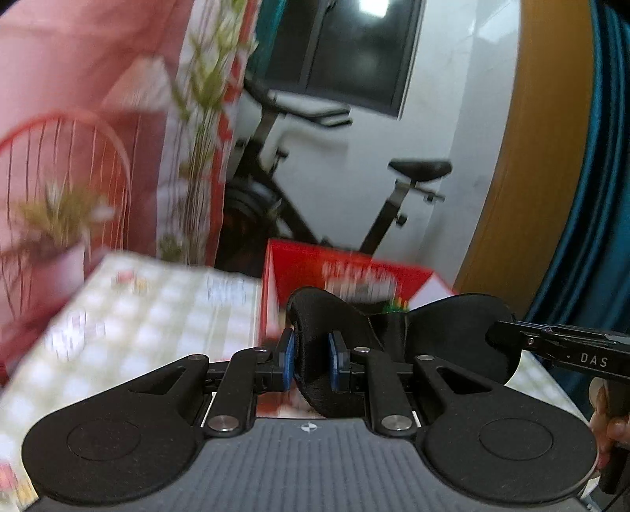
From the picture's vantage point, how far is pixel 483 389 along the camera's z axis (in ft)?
0.230

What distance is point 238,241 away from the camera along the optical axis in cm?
120.9

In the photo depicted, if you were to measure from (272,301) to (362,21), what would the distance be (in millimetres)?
1590

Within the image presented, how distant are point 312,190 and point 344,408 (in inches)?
51.91

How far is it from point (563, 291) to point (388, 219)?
2.392 feet

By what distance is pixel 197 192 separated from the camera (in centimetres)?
85.6

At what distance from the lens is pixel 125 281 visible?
18.60 inches

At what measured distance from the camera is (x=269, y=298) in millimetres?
329

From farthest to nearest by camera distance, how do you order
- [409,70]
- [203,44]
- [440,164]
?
[409,70], [440,164], [203,44]

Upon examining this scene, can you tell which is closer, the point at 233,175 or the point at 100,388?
the point at 100,388

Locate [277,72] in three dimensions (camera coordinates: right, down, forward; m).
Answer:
(-0.180, -1.038, 1.321)

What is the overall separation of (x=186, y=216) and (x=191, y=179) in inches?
4.51

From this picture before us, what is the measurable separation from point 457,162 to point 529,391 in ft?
3.382

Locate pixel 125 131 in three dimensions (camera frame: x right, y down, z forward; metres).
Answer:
(-0.379, -0.276, 0.467)

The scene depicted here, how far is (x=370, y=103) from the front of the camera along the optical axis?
128.6cm

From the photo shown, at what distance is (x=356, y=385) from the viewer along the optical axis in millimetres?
98

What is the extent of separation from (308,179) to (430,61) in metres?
0.868

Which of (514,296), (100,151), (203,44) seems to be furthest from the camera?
(514,296)

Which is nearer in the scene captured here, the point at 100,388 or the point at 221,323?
the point at 100,388

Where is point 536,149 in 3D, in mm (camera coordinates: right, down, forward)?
(665, -346, 627)

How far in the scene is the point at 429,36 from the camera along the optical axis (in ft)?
3.342

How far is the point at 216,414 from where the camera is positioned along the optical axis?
0.206ft

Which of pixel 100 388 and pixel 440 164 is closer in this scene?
pixel 100 388
